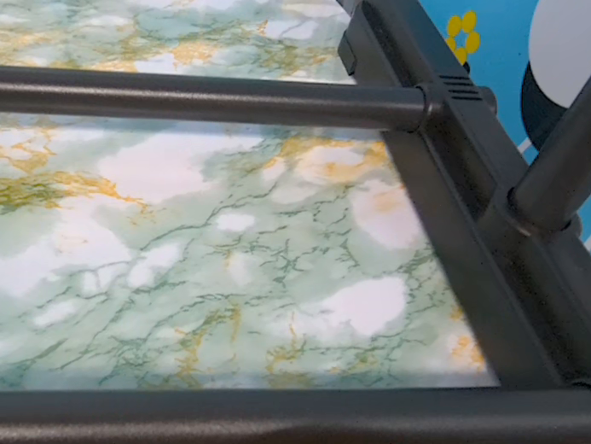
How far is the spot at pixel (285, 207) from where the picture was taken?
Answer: about 28.4 cm
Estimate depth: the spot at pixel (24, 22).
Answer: about 34.6 cm
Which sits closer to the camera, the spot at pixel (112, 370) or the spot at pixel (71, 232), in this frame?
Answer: the spot at pixel (112, 370)
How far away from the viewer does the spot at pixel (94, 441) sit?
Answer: about 14.3 cm
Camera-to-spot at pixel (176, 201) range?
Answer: about 26.6 cm
